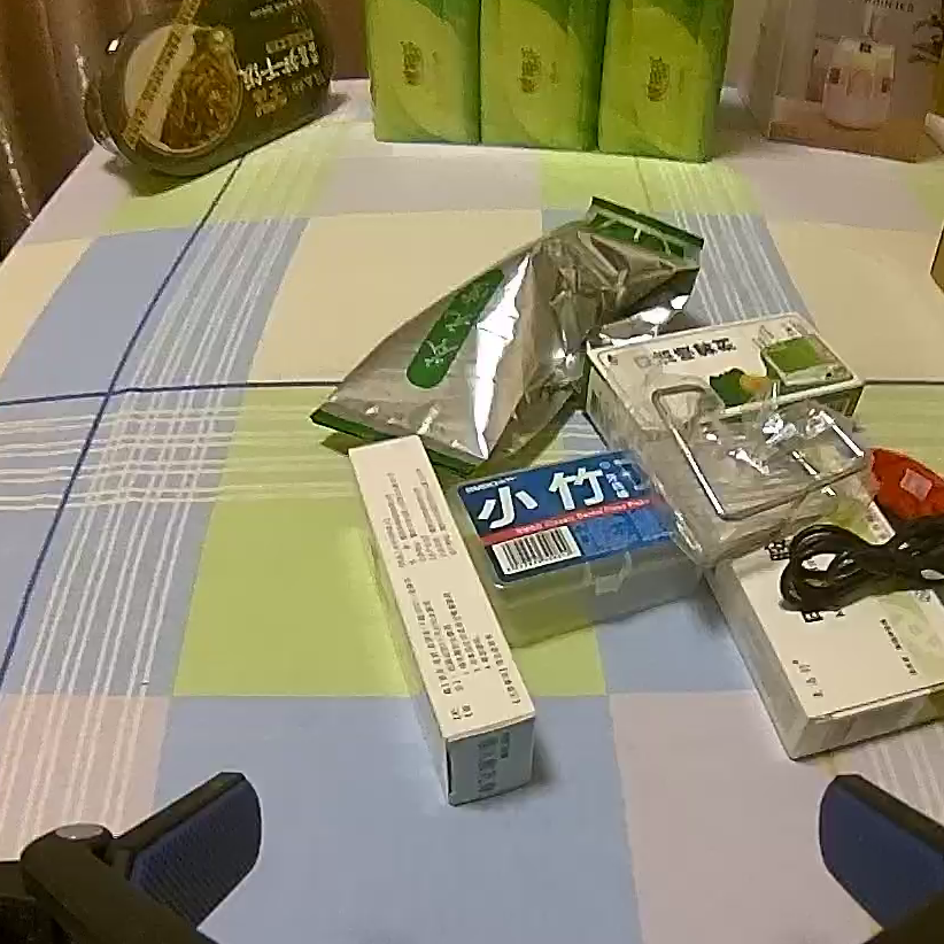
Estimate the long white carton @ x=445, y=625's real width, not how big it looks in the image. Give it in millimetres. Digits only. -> 27
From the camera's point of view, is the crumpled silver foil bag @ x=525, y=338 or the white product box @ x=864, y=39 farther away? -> white product box
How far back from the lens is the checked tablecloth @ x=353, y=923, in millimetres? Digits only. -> 221
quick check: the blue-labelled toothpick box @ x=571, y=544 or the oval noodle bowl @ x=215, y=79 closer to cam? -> blue-labelled toothpick box
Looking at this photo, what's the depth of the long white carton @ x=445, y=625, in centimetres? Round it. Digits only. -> 24
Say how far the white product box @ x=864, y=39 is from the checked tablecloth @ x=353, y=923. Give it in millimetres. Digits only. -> 656
